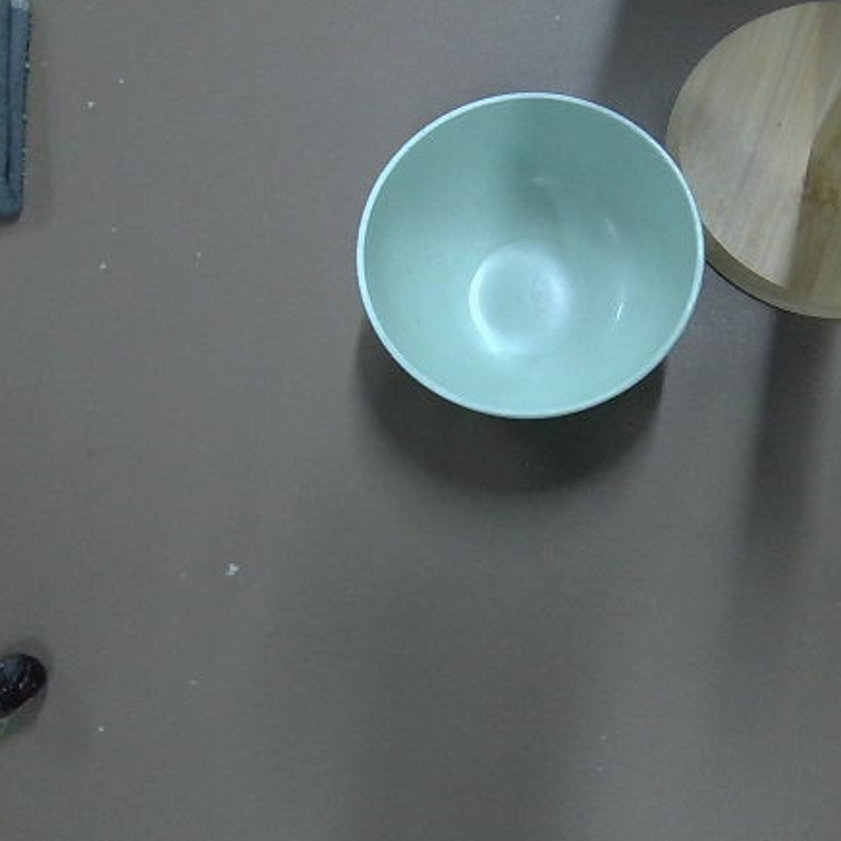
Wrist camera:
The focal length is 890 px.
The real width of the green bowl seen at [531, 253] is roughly 132 millimeters.
